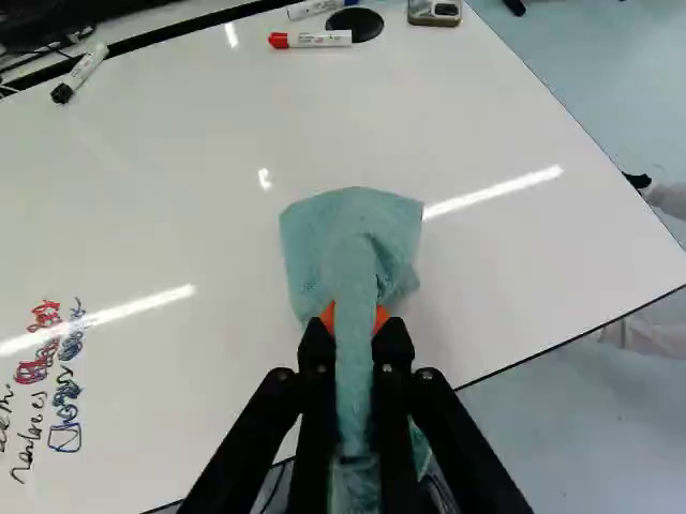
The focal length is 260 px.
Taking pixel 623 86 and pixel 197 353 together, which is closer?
pixel 197 353

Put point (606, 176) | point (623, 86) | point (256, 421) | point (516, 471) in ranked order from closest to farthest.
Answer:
point (256, 421), point (606, 176), point (516, 471), point (623, 86)

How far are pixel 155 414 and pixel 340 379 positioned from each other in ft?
0.697

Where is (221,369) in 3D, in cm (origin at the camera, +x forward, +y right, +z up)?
(22.9, -11.8, -9.3)

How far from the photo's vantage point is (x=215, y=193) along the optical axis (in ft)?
0.959

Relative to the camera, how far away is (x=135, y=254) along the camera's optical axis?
270mm

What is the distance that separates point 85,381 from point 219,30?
0.507 metres

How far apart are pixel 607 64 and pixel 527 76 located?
6.599 ft

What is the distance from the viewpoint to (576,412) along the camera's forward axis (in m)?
0.848

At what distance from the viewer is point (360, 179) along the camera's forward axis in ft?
0.962

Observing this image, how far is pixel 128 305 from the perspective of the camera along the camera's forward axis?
25.1 centimetres

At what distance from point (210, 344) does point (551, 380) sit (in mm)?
1098

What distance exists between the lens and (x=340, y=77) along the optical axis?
0.349 metres

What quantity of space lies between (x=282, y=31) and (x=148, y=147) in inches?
10.54

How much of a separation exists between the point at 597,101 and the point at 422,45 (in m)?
1.755

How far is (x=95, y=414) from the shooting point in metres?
0.219

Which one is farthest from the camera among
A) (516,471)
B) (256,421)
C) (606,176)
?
(516,471)

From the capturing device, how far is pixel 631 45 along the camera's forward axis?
5.122 feet

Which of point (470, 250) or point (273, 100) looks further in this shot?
point (273, 100)

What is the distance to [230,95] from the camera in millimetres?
344

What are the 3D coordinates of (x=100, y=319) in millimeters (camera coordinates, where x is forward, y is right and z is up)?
(247, -248, -52)

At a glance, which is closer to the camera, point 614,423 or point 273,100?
point 273,100

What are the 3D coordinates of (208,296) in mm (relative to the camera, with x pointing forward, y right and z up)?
(252, -142, -29)
